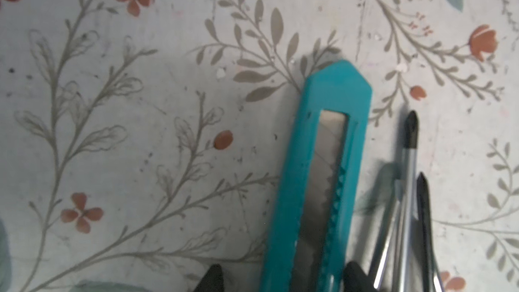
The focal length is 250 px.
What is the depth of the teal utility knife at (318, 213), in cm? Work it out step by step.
Actual span ≈ 2.6 cm
Edges: (276, 205), (350, 220)
Span in the image = √((350 − 276)² + (220 − 205)²) = 76 px
Distance from the camera = focal length × actual span / span in the image = 250 × 2.6 / 76 = 8.6 cm
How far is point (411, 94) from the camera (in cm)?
9.6
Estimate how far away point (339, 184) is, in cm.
9.0
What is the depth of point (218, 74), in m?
0.092
